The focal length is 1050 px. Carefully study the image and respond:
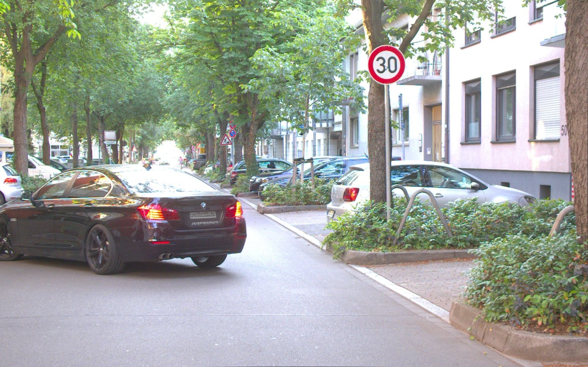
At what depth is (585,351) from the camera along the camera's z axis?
302 inches

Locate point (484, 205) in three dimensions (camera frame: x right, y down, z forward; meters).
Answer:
(3.16, 0.42, 17.28)

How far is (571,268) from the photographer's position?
8.39m

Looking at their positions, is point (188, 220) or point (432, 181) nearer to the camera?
point (188, 220)

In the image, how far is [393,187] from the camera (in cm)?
1653

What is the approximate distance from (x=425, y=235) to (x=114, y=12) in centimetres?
2415

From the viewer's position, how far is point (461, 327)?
9487 mm

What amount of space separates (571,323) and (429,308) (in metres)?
2.95

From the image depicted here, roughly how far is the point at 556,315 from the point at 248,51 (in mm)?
32851

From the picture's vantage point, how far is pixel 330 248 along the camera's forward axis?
57.9 feet

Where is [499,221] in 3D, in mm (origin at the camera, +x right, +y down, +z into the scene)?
(3156, 637, 15933)

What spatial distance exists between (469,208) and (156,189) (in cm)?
572

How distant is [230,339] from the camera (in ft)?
28.9

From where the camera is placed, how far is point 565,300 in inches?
325

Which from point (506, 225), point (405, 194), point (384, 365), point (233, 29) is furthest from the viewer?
point (233, 29)

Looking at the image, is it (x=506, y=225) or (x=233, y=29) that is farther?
(x=233, y=29)

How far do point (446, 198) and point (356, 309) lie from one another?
8164mm

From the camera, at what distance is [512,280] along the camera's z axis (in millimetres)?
8959

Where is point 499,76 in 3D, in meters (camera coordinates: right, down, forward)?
(6.00, -2.97, 30.30)

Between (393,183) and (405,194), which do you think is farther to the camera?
(405,194)

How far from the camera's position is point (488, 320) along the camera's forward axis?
876 centimetres

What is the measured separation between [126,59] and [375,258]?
31.8 metres

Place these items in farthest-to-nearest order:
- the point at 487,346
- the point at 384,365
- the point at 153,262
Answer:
the point at 153,262 → the point at 487,346 → the point at 384,365
